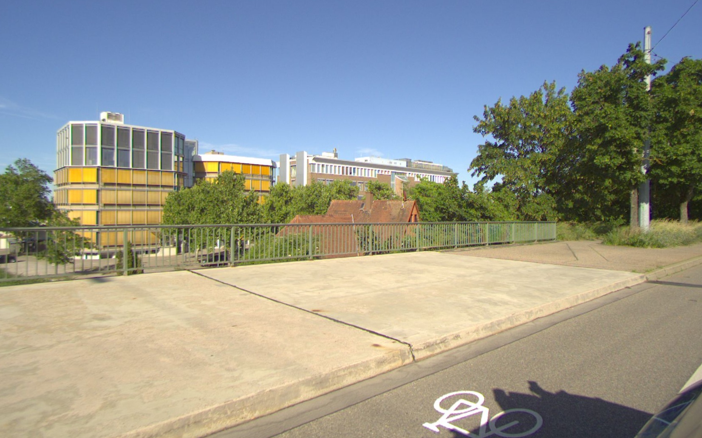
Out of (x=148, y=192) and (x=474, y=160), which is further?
(x=148, y=192)

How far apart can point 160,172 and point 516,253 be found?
74239 mm

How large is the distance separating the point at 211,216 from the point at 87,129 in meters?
32.3

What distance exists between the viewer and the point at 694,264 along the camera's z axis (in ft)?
47.0

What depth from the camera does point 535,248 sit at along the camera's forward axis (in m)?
16.4

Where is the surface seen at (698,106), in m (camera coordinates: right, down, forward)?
(15.26, -4.78, 19.33)

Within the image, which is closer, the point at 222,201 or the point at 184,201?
the point at 222,201

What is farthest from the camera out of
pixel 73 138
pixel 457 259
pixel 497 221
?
pixel 73 138

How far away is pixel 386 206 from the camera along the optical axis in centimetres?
4047

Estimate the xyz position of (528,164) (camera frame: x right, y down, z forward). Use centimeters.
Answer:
(1165, -348, 2842)

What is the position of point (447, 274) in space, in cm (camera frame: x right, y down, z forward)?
(206, 115, 921)

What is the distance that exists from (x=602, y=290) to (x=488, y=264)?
293 centimetres

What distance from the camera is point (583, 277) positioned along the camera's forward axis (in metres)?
9.32

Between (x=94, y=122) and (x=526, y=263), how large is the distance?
76400 mm

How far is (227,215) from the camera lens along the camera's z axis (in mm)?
55478

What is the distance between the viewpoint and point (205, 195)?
5658 cm

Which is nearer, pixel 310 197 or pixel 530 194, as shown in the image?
pixel 530 194

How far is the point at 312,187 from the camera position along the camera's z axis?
227 ft

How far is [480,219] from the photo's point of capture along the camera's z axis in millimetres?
18514

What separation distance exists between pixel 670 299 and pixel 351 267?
610 cm

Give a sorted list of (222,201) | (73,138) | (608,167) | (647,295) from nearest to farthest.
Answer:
1. (647,295)
2. (608,167)
3. (222,201)
4. (73,138)

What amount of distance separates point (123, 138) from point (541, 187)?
2682 inches

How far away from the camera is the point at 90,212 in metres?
68.6
